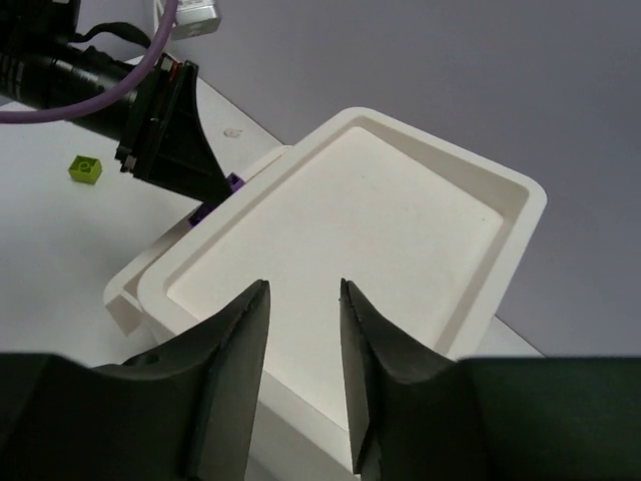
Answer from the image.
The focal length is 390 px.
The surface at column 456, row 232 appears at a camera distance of 31.9cm.
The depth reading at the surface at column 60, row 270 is 49.5cm.
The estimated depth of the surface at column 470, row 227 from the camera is 32.4cm.
